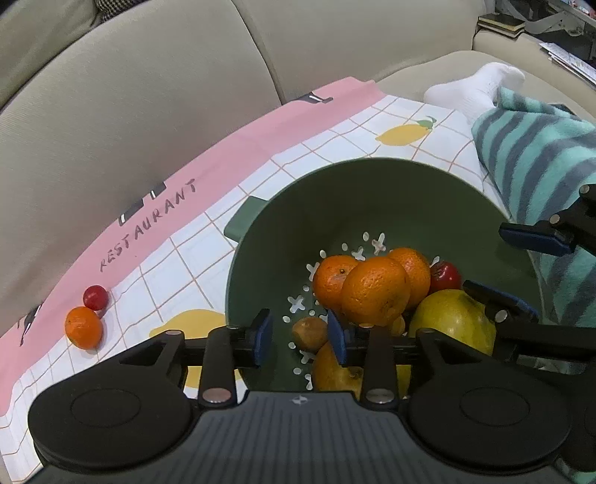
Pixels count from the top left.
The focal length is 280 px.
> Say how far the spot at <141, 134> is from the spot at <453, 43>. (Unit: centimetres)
Around 79.8 cm, point to point.
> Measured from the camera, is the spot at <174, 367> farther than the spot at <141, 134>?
no
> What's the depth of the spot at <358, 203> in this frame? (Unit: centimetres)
Maybe 21.3 cm.
